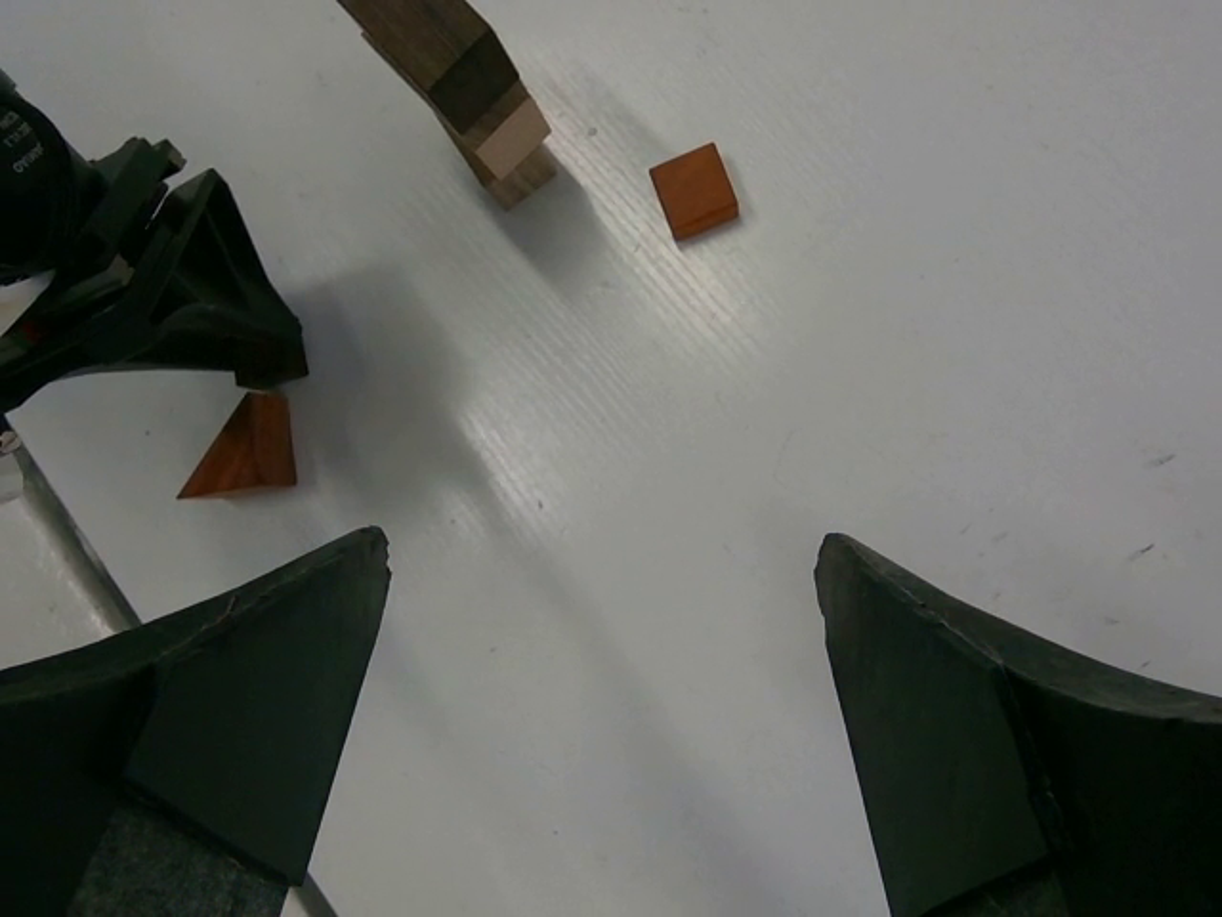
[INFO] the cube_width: 31 millimeters.
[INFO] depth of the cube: 313 millimeters.
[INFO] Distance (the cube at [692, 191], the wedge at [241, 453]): 226 millimeters.
